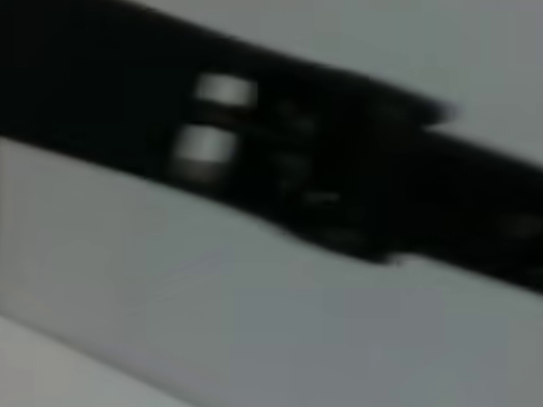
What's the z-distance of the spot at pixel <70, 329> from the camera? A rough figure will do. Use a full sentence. The scene depth at the spot at pixel <70, 329> is 731 mm.
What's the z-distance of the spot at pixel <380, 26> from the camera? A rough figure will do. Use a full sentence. The scene depth at the spot at pixel <380, 26> is 537 mm.
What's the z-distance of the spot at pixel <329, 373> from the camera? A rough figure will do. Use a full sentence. The scene depth at the spot at pixel <329, 373> is 568 mm.
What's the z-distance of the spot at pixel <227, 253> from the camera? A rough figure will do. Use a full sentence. The scene depth at the spot at pixel <227, 253> is 620 mm.
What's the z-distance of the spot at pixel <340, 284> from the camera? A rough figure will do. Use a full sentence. The scene depth at the spot at pixel <340, 284> is 561 mm.
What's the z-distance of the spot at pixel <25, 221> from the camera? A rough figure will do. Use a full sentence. The scene depth at the spot at pixel <25, 221> is 770 mm.
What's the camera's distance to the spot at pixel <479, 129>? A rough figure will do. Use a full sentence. The depth of the spot at pixel <479, 129> is 498 mm.
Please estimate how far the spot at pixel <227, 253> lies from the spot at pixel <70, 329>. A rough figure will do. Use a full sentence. The direct distance between the spot at pixel <227, 253> and the spot at pixel <70, 329> works out to 165 mm.
